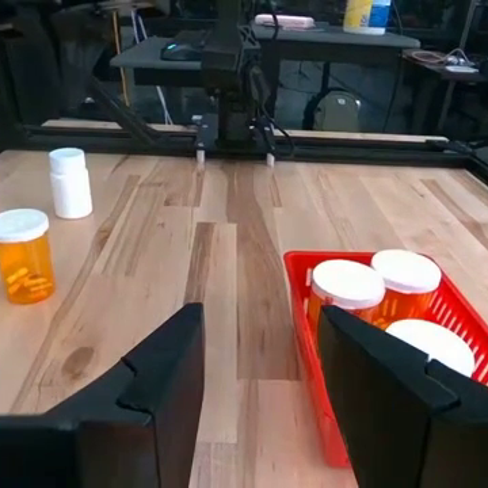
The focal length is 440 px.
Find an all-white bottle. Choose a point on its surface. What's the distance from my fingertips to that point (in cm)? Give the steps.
Where the fingertips would meet: at (269, 321), depth ≈ 10.9 cm
All-white bottle: at (68, 183), depth ≈ 46.9 cm
Ahead = object depth - fingertip depth = 46.9 - 10.9 = 36.0 cm
Right of the fingertips ≈ -17.9 cm
Down from the fingertips ≈ -8.5 cm
Total distance = √(ahead² + right² + down²) = √(36.0² + (-17.9)² + (-8.5)²) = 41.1 cm
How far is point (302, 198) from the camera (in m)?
0.565
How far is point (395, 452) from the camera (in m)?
0.069
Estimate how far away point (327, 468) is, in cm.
24.1
